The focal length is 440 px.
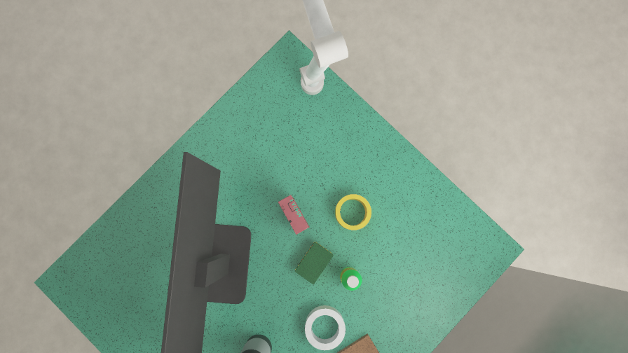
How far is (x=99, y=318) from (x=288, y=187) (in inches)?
25.58

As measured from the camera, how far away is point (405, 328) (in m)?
1.260

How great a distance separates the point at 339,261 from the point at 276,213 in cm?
22.9

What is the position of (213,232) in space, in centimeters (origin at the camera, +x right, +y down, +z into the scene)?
(-26.1, 14.6, 115.3)

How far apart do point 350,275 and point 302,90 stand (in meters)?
0.559

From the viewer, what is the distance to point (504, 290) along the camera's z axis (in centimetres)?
148.3

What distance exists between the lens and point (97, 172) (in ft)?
7.039

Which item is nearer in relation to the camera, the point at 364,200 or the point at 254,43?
the point at 364,200

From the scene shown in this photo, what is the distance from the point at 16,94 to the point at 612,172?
2.928 metres

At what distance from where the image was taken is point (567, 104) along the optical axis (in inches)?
86.00

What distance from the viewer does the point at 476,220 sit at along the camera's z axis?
1291 mm

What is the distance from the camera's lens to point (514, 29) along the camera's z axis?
7.296ft

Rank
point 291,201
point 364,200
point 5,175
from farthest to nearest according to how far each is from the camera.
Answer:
point 5,175 → point 364,200 → point 291,201

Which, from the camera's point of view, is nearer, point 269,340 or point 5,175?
point 269,340

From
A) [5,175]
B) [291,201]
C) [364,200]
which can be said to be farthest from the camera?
[5,175]

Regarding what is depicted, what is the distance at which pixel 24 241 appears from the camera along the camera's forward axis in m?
2.111

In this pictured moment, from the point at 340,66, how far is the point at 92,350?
5.859ft

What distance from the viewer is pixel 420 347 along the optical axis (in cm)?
125.4

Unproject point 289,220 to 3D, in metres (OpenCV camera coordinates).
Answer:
(-0.061, 0.110, 1.118)

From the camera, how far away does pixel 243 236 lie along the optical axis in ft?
4.185

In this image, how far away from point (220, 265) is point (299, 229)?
0.751 feet

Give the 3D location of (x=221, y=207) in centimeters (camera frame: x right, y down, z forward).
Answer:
(-27.0, 9.1, 129.4)
